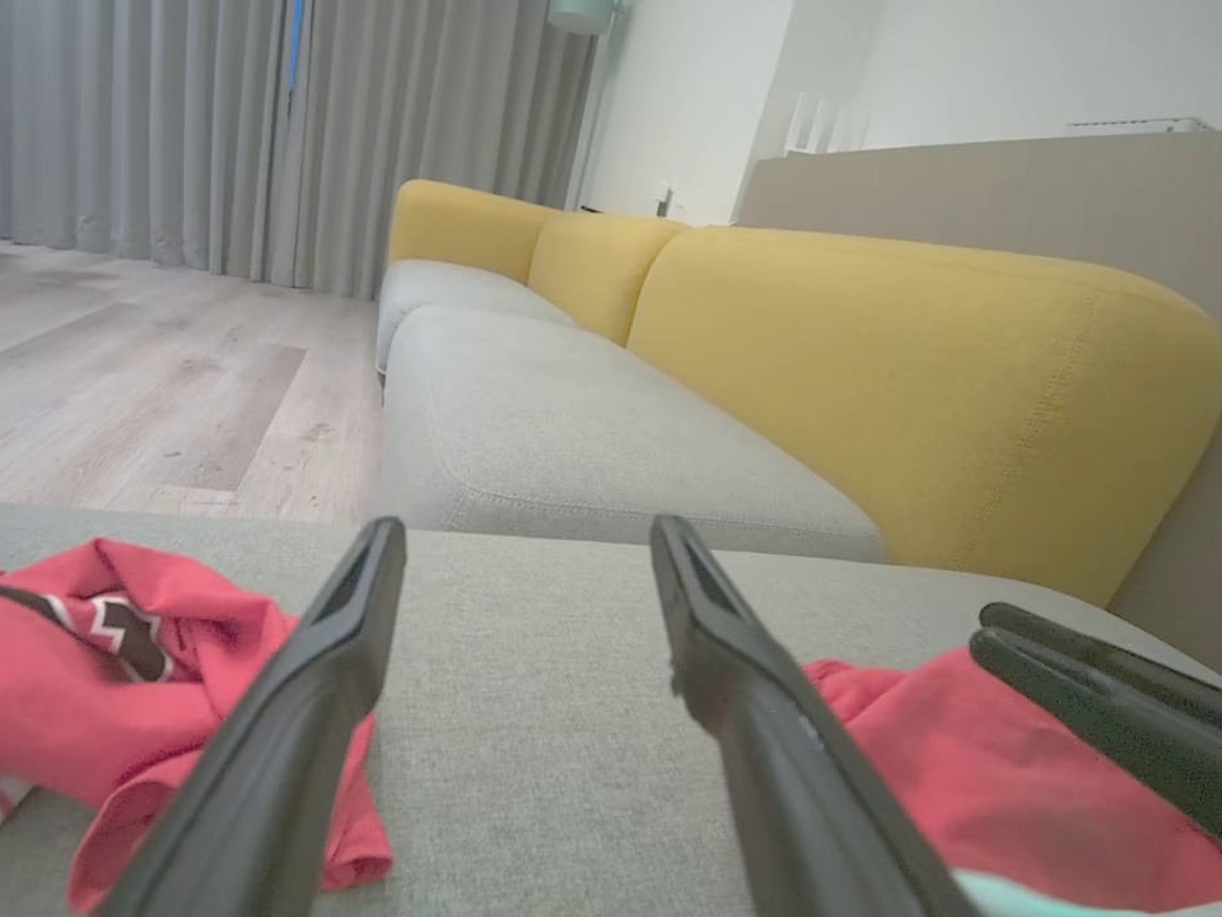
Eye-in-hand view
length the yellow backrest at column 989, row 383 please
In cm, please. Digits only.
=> 109.7
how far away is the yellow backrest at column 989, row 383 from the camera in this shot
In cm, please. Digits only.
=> 68.7
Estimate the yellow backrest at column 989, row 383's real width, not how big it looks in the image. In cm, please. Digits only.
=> 40.1
